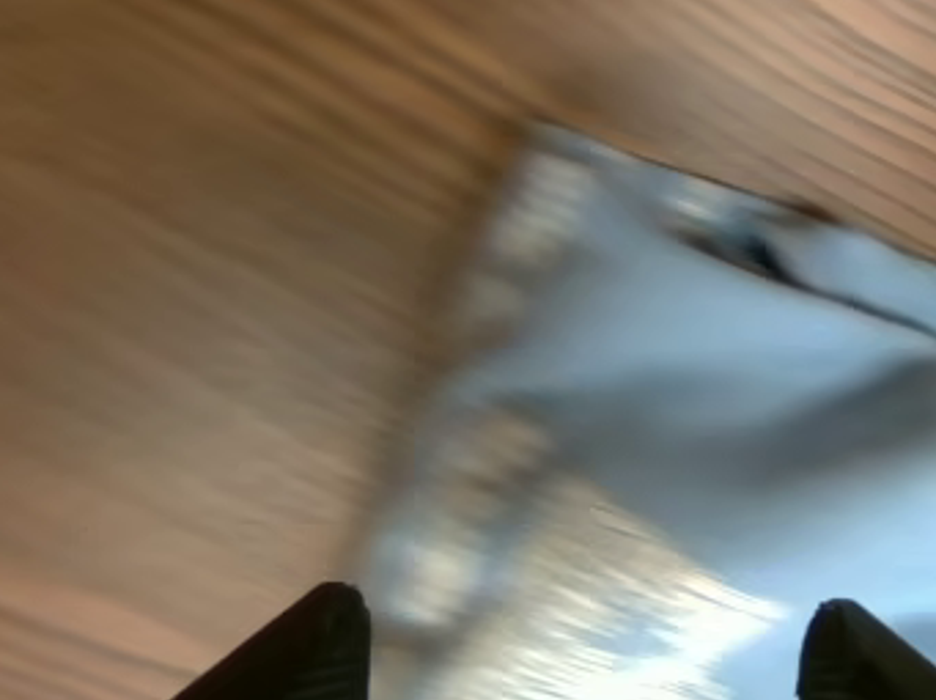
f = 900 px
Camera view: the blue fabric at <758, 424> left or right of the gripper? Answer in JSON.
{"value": "right"}
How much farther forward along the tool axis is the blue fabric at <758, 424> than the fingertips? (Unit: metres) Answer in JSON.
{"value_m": 0.103}
